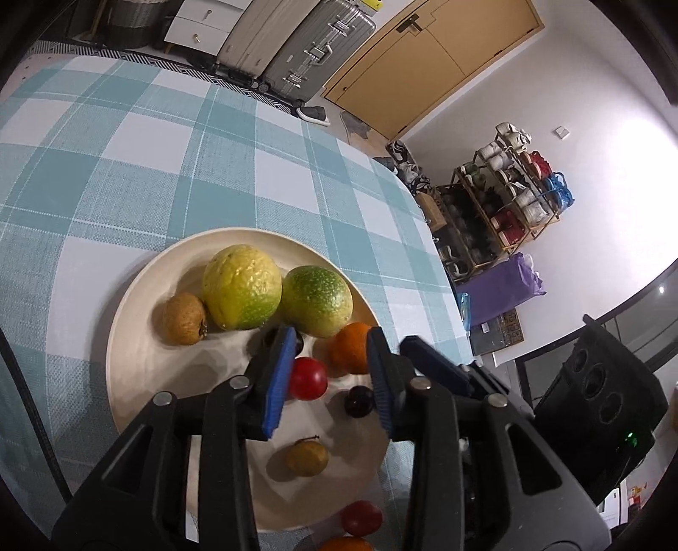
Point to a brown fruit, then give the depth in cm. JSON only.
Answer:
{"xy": [183, 318], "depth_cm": 11.3}

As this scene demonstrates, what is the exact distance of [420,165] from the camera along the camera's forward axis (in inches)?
84.00

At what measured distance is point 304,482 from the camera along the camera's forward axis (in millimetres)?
127

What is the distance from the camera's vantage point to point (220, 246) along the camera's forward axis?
0.157 meters

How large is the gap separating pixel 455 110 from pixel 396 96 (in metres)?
0.561

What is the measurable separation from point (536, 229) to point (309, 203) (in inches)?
63.22

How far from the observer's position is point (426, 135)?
2.088 m

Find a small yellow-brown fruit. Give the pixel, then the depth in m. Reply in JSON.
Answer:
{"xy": [307, 457], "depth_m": 0.120}

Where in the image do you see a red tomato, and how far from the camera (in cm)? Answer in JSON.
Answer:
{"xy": [308, 378], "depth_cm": 13.8}

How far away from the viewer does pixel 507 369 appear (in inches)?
66.89

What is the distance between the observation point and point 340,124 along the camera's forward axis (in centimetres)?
166.2

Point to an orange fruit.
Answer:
(345, 544)

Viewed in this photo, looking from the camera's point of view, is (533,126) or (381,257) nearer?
(381,257)

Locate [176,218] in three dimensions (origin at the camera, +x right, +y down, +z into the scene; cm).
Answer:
(-11.4, -3.4, 16.4)

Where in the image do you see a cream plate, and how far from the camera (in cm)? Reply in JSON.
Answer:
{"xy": [140, 322], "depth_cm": 10.9}

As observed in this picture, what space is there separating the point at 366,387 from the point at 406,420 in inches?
4.57

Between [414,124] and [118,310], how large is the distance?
2.580 meters

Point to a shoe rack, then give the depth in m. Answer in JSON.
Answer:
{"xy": [496, 212], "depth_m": 1.361}

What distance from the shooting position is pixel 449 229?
158.9 cm

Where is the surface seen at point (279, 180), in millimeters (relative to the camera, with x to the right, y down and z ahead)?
(-55, -89, 259)

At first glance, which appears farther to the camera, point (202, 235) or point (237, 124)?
point (237, 124)

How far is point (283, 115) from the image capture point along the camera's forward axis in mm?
329

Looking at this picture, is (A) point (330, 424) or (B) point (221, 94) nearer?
(A) point (330, 424)
